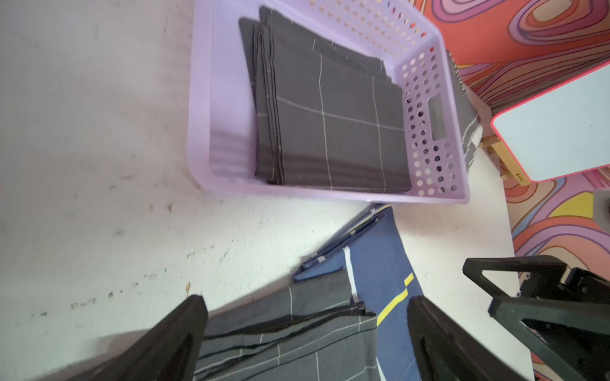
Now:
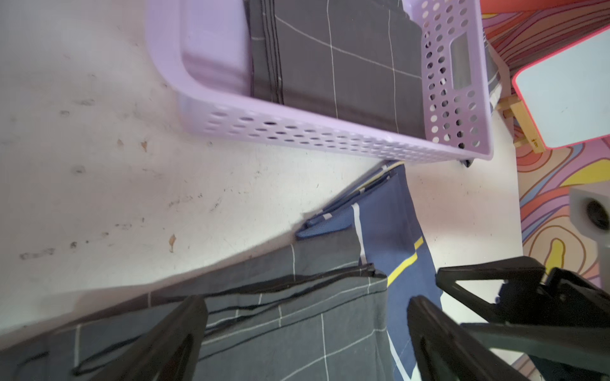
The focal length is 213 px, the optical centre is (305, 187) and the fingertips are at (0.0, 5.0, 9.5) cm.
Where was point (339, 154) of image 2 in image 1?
[332, 202]
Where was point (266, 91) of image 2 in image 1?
[268, 156]
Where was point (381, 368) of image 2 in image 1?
out of view
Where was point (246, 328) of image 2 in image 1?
[249, 367]
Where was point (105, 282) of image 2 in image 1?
[133, 325]
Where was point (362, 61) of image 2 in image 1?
[350, 121]
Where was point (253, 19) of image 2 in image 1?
[258, 100]
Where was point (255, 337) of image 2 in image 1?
[256, 374]
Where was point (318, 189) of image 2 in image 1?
[313, 234]
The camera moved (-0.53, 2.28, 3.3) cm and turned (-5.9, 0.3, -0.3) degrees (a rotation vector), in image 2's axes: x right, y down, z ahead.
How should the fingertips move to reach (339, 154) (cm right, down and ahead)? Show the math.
Match in image 1: (332, 202)
Lens distortion: small, but non-square pixels can throw off triangulation
Estimated depth ≈ 23.0 cm
Right of the camera ≈ 3.7 cm
Down from the camera ≈ -3.3 cm
Offset = (right, down, depth) - fingertips = (3.7, -3.3, 23.0) - (0.0, 5.0, 9.5) = (3.7, -8.3, 13.5) cm
If I closed now, would that point be between the fingertips? no
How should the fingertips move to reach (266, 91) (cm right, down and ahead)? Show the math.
Match in image 1: (268, 156)
Lens distortion: small, but non-square pixels can throw off triangulation
Estimated depth ≈ 17.3 cm
Right of the camera ≈ -3.2 cm
Down from the camera ≈ -7.3 cm
Offset = (right, down, depth) - fingertips = (-3.2, -7.3, 17.3) - (0.0, 5.0, 9.5) = (-3.2, -12.3, 7.8) cm
If I closed now, would that point be between the fingertips? no
